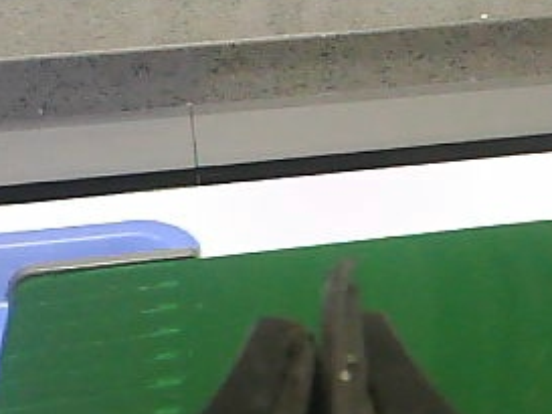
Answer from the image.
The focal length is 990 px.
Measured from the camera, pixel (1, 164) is 0.593 metres away.
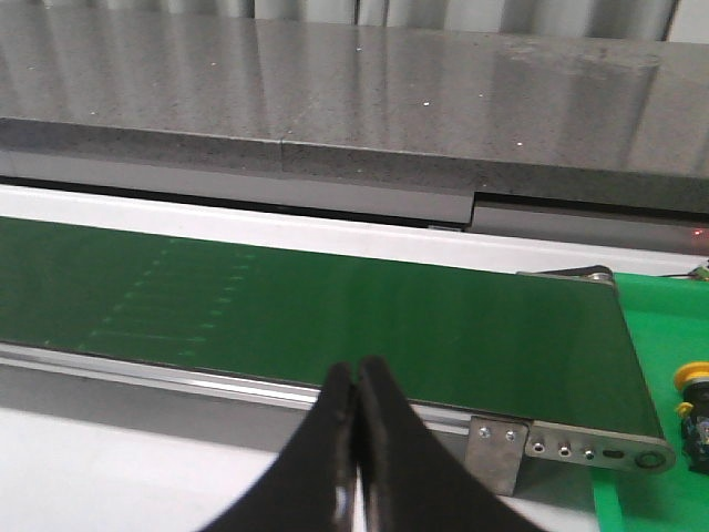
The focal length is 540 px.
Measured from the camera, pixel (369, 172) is 0.608 metres away.
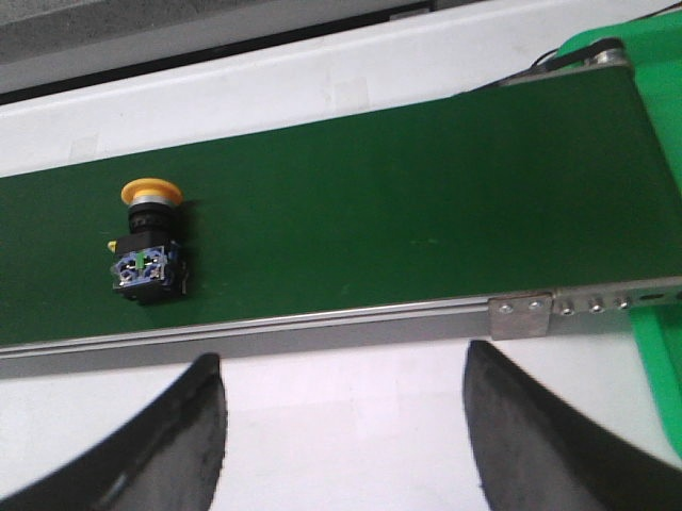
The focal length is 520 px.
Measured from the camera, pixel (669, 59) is 0.399 metres away.
